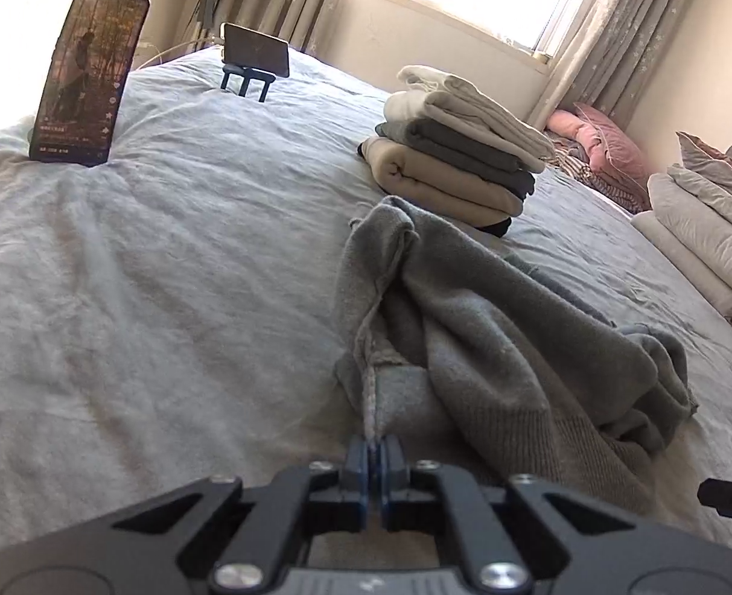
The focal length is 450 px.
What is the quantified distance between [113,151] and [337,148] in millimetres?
311

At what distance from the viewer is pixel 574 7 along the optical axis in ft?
6.91

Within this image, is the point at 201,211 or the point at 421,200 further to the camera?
the point at 421,200

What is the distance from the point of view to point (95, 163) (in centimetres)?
32.5

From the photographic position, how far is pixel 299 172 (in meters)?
0.45

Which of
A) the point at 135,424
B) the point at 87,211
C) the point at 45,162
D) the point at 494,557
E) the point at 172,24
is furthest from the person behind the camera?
the point at 172,24

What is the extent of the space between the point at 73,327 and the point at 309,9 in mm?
2378

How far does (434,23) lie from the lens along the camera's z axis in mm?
2184

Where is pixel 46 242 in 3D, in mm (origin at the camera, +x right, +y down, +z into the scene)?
(-180, -35, 207)

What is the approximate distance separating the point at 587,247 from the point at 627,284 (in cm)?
11.4

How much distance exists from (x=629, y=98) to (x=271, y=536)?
10.257ft

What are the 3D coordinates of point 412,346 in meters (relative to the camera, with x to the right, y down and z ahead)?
(0.022, 0.023, 0.209)

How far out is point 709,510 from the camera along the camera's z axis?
24.5cm

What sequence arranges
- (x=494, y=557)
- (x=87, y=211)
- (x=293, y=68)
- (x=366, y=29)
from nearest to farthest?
1. (x=494, y=557)
2. (x=87, y=211)
3. (x=293, y=68)
4. (x=366, y=29)

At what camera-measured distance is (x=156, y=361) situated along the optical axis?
18.4 cm

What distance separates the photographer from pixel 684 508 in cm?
23.9

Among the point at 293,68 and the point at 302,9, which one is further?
the point at 302,9

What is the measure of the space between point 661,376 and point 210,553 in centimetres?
32.7

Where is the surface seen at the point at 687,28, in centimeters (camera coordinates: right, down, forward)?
(202.0, -179.1, 194.0)

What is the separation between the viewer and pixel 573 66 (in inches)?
84.84

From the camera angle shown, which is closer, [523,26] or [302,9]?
[302,9]

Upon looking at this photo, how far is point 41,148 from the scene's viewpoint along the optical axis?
285mm

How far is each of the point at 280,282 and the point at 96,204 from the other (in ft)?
0.45
